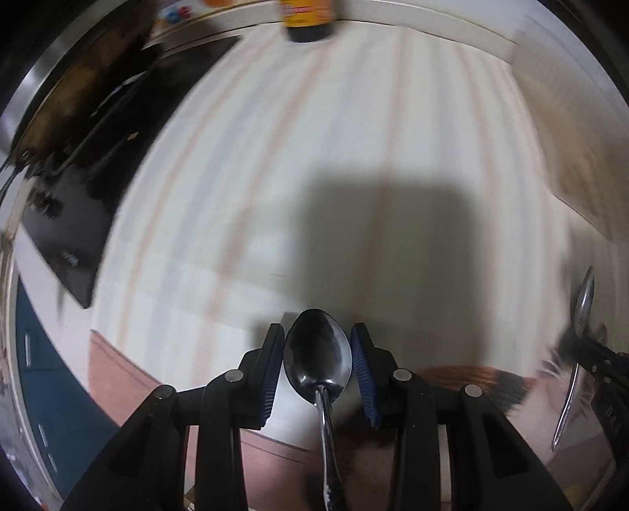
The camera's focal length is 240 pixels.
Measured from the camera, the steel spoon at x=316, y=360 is 10.1cm away.
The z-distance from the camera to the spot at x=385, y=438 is 10.5cm.
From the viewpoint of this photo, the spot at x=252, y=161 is 14.6cm away.
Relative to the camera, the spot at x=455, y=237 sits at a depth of 12.1cm.
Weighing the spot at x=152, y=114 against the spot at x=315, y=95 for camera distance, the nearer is the spot at x=315, y=95.
